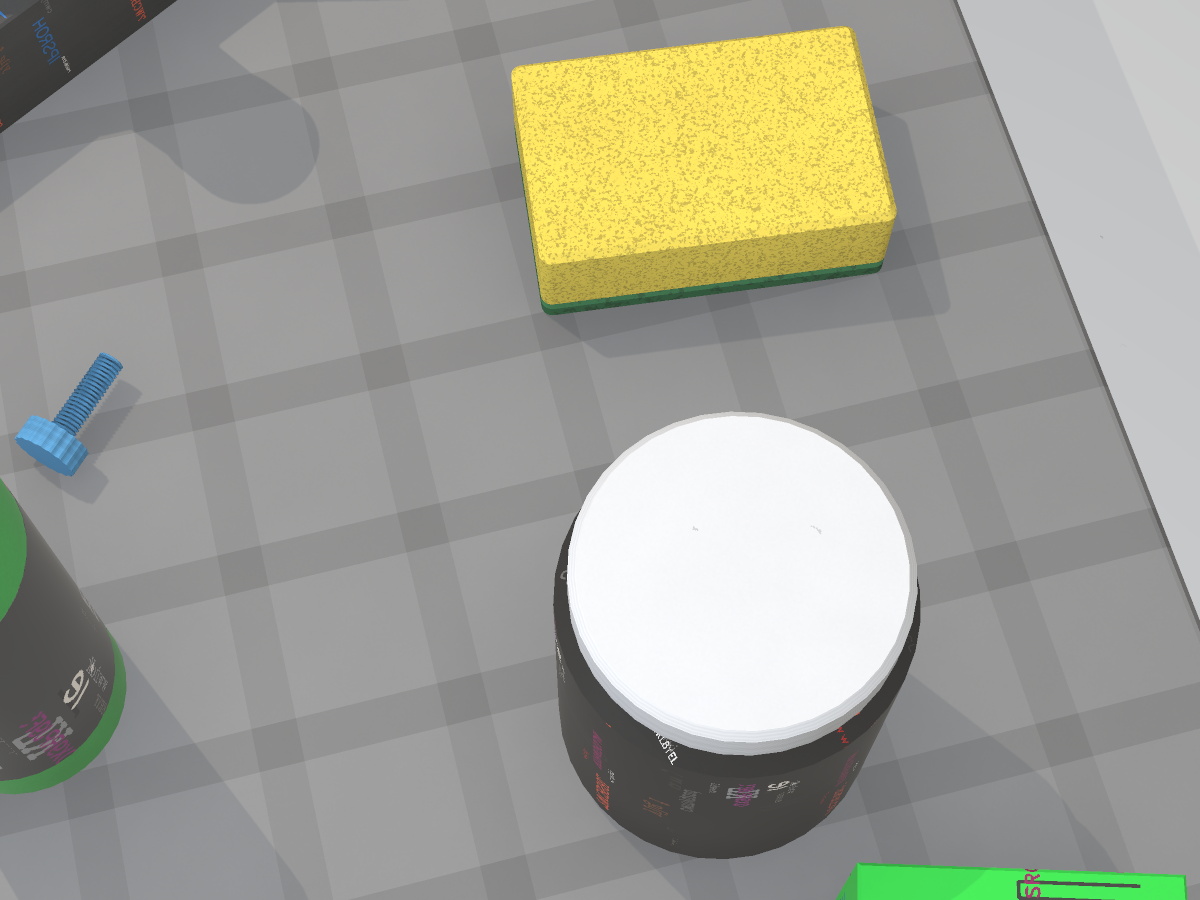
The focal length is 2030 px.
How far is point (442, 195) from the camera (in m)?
0.619
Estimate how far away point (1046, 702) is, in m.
0.557
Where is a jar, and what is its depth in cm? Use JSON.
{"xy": [731, 631], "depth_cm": 44.6}
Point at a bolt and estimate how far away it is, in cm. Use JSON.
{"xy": [61, 431], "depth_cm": 56.8}
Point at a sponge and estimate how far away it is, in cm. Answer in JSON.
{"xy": [701, 169], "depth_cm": 58.3}
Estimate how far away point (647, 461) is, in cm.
46.1
